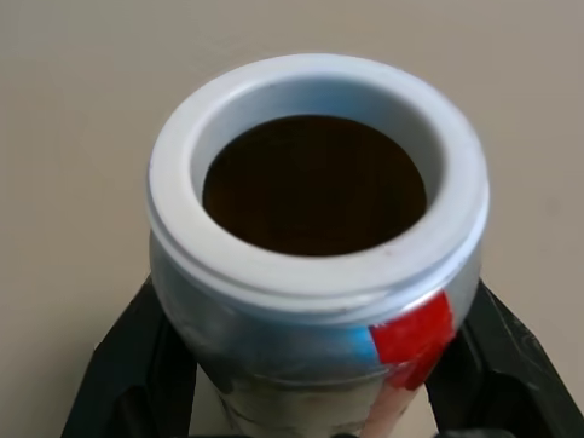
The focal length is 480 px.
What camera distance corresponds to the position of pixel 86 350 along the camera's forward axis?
16.9 centimetres

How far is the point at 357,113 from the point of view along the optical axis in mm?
86

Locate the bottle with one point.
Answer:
[317, 234]

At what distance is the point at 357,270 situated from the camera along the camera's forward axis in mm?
63

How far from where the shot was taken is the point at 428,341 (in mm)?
70

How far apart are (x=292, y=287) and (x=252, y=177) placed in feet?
0.13

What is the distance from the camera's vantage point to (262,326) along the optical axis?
0.06 meters

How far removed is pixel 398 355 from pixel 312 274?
0.02m

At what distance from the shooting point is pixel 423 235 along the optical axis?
0.216ft

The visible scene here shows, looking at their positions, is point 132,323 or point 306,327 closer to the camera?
point 306,327

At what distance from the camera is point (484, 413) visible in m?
0.08

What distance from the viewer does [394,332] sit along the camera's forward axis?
0.215 ft

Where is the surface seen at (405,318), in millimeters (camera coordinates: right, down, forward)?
(16, 14, 65)

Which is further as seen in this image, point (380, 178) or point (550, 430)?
point (380, 178)

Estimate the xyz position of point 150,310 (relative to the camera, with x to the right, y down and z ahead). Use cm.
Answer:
(-2.7, 1.8, 9.0)

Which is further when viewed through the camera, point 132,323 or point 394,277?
point 132,323

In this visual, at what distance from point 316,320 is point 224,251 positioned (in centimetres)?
1.5

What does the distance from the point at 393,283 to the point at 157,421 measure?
0.05 meters
